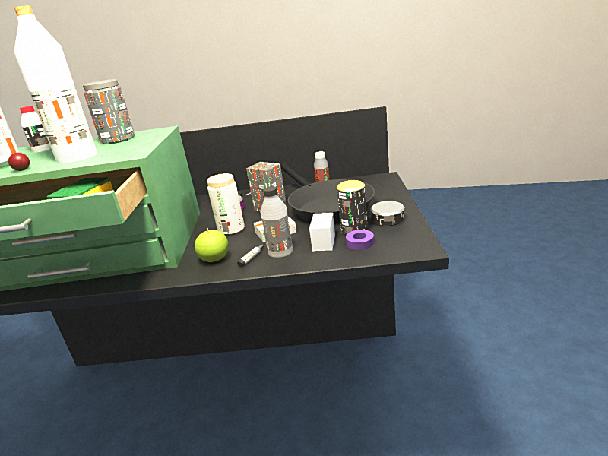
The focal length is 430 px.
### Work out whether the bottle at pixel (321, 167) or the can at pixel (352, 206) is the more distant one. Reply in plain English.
It's the bottle.

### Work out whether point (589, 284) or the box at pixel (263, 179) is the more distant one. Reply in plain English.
It's point (589, 284).

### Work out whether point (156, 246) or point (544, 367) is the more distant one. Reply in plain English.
It's point (544, 367).

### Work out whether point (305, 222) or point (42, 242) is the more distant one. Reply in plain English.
It's point (305, 222).

